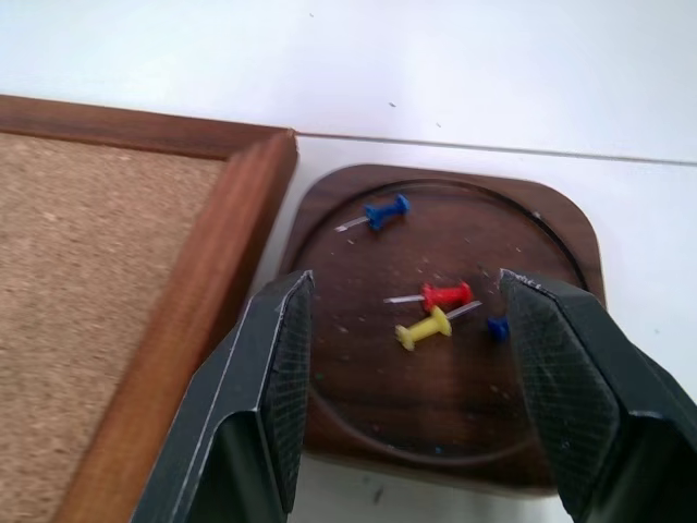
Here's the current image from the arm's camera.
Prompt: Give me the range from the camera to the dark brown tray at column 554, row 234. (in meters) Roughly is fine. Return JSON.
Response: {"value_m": 0.14}

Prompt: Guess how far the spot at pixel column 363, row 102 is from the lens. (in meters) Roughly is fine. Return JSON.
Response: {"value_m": 0.19}

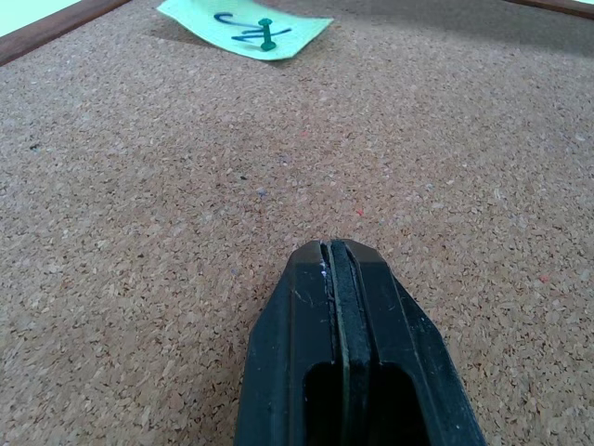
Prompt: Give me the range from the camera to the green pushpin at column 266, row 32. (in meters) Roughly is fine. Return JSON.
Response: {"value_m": 0.19}

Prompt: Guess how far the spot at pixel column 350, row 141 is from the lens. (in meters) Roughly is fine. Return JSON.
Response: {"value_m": 0.14}

